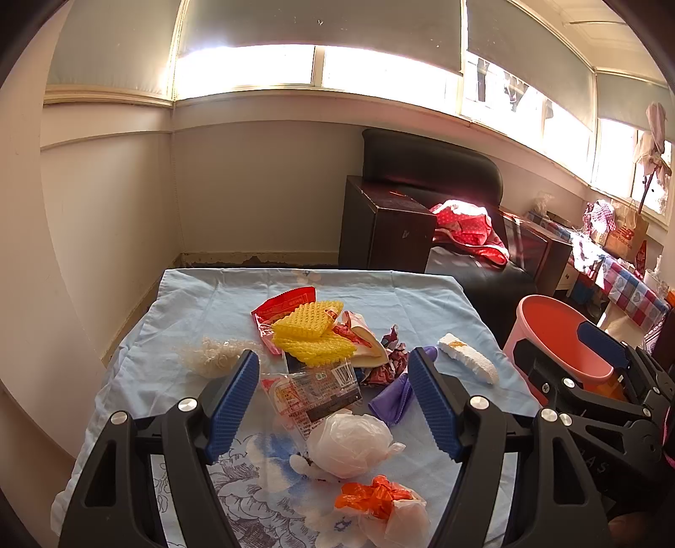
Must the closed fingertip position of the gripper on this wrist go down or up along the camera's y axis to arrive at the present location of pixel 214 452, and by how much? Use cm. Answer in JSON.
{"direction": "down", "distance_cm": 1.7}

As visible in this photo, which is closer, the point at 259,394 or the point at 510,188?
the point at 259,394

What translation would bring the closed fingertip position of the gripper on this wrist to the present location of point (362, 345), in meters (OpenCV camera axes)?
(0.027, 0.025, 0.127)

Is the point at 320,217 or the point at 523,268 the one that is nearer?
the point at 523,268

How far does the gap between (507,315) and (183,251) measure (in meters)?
1.71

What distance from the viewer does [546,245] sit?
2.493 feet

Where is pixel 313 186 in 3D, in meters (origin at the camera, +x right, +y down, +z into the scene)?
(-0.114, -0.521, 1.292)

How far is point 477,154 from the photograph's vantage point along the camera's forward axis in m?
1.15

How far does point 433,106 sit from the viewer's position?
1116mm

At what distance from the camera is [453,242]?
0.96 m

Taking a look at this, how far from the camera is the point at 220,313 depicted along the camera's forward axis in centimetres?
34.4

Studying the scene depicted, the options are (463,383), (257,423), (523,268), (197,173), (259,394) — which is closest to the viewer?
(257,423)

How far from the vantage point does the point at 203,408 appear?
2.84 inches

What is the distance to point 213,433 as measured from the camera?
0.07 meters

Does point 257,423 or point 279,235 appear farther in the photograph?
point 279,235

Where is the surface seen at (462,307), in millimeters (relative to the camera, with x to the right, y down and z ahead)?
(212, 35, 398)

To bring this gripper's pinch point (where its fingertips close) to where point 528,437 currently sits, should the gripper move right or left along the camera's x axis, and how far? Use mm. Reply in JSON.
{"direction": "right", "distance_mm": 64}

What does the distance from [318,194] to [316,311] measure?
1.15 m

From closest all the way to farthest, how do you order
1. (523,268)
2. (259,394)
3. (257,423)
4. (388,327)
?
(257,423)
(259,394)
(388,327)
(523,268)

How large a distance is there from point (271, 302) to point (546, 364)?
315mm

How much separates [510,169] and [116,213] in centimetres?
216.4

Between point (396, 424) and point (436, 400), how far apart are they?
0.17m

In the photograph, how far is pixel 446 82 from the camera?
1.07 metres

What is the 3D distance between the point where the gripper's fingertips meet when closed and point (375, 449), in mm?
95

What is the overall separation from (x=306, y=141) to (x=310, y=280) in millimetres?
1018

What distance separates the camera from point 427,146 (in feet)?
3.61

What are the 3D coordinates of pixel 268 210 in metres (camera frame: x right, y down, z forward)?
(-0.364, -0.408, 1.335)
